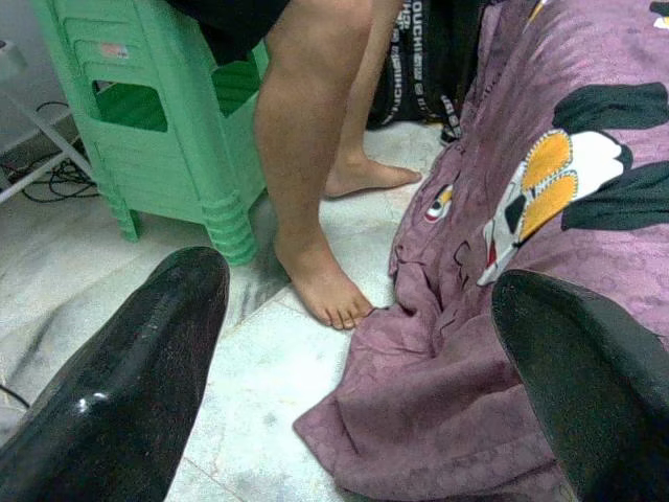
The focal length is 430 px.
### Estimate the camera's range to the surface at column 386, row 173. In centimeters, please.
97.4 cm

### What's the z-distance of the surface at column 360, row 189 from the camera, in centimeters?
101.0 cm

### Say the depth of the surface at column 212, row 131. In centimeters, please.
68.5 cm

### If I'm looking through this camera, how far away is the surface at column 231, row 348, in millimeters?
728 mm

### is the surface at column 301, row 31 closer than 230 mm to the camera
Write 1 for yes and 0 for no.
0

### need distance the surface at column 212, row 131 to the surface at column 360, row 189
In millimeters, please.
416 mm

